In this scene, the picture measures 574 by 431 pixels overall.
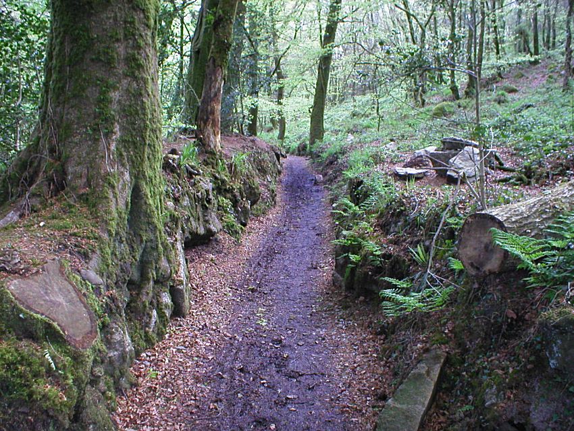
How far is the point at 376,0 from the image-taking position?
19234 mm

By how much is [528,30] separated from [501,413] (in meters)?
34.0

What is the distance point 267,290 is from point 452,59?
16.5 feet

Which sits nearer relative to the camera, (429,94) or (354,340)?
(354,340)

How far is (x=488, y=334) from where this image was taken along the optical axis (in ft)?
11.9

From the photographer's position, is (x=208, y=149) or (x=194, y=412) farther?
(x=208, y=149)

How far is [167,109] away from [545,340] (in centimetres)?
1160

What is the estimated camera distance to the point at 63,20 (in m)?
4.77

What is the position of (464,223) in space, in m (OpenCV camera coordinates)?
(1.94, 0.09, 4.08)

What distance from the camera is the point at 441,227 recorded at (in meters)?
5.08

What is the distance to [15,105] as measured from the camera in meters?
6.48

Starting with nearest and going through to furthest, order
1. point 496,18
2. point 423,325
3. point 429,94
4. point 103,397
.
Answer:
1. point 103,397
2. point 423,325
3. point 496,18
4. point 429,94

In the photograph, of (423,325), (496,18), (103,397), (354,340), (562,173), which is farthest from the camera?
(496,18)

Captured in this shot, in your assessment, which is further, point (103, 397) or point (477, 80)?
point (477, 80)

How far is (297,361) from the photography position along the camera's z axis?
16.7ft

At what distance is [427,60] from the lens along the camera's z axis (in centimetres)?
522

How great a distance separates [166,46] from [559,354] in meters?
11.3

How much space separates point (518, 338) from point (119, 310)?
417 cm

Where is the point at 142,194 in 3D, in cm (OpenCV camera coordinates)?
(-196, -29, 506)

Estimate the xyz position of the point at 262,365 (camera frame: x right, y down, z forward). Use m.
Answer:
(-0.33, 2.00, 4.96)

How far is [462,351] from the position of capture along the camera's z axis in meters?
3.83

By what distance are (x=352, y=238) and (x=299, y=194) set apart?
805 centimetres

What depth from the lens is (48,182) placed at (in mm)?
4488
